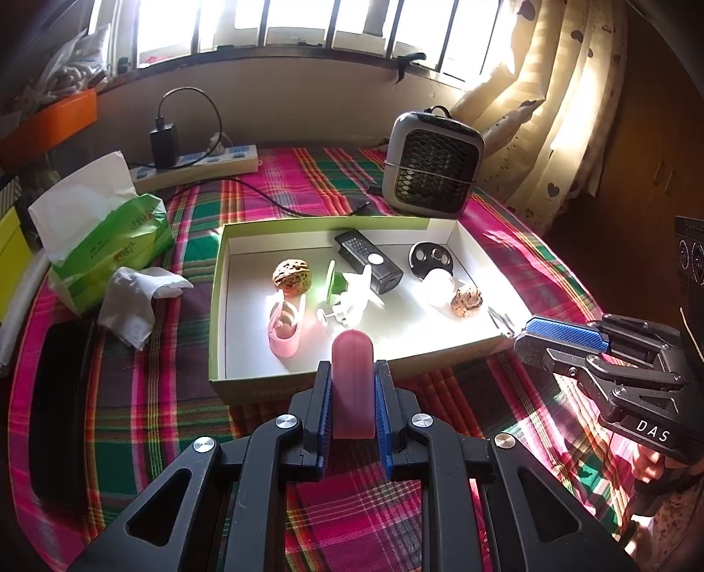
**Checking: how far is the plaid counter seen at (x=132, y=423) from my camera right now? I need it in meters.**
approximately 0.122 meters

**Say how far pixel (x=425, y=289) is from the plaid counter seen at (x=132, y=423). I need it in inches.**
approximately 9.9 inches

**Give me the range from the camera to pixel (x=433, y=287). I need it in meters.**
approximately 0.222 meters

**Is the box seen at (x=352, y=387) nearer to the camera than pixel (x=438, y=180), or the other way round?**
the box seen at (x=352, y=387)

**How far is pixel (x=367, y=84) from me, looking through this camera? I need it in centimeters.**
approximately 45.2 centimeters

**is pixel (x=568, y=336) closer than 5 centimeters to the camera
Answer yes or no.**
no

